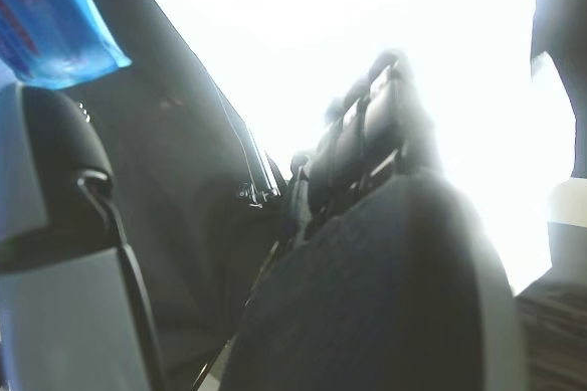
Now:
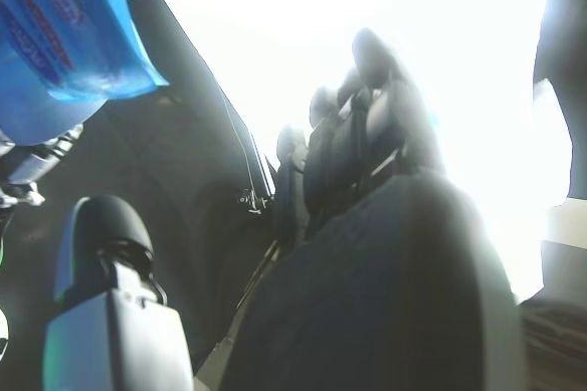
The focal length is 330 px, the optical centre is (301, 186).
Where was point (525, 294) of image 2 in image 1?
[533, 274]
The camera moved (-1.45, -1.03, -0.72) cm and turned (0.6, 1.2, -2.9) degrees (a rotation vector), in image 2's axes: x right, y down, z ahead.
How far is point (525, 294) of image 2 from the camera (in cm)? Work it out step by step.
Match in image 1: (533, 274)
Lens distortion: small
Corrected for the turn = (533, 274) rotated by (-0.6, -1.2, 2.9) degrees = (519, 288)
Parallax in x = 519 - 525 = -6 px, too small to triangulate
Estimated depth ≈ 48.8 cm
